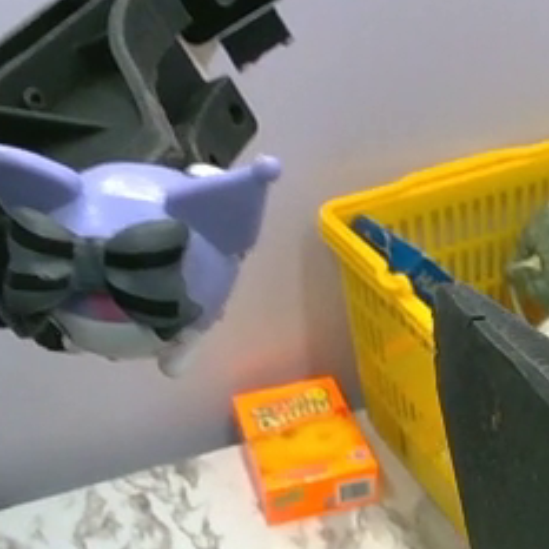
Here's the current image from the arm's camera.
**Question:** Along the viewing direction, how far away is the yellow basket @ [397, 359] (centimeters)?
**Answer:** Roughly 77.9 cm.

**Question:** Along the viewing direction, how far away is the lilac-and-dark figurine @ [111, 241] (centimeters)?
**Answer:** Roughly 15.2 cm.

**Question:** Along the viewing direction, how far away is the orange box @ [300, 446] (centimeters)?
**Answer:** Roughly 84.9 cm.

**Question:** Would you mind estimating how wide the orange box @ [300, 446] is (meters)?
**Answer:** Approximately 0.111 m.

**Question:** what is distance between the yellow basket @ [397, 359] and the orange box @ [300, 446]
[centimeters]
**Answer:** Best guess: 13.9 cm.

